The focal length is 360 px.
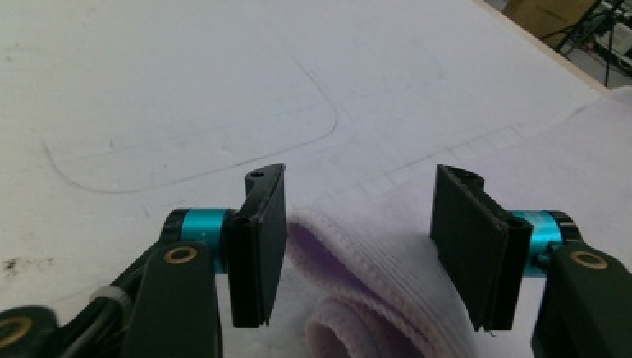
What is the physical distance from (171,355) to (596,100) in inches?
17.24

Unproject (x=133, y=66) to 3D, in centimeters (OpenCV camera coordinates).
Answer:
(-9.7, -6.0, 19.2)

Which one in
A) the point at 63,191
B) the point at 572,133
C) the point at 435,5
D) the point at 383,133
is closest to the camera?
the point at 63,191

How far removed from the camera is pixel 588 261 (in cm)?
6.5

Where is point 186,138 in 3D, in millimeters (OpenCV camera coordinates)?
(-61, -19, 170)

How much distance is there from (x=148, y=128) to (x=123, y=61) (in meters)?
0.053

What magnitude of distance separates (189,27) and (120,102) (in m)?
0.084

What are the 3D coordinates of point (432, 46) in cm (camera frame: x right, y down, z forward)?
(10.6, -12.0, 32.0)

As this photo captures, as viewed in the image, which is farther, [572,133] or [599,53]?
[599,53]

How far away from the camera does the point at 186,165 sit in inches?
6.33

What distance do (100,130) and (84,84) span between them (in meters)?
0.033

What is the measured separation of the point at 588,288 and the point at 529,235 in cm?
1.4

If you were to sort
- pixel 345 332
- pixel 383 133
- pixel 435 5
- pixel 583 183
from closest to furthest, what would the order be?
pixel 345 332
pixel 383 133
pixel 583 183
pixel 435 5

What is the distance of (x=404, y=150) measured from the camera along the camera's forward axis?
212 mm

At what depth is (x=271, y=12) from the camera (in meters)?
0.274

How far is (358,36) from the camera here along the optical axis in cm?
28.9

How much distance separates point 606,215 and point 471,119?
10.5cm

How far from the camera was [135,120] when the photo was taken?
16.9 centimetres

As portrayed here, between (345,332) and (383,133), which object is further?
(383,133)

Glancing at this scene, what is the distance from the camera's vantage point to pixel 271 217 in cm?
8.3

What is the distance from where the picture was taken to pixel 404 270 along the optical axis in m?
0.094

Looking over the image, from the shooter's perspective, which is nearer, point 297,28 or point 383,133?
point 383,133

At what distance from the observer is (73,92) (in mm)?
169
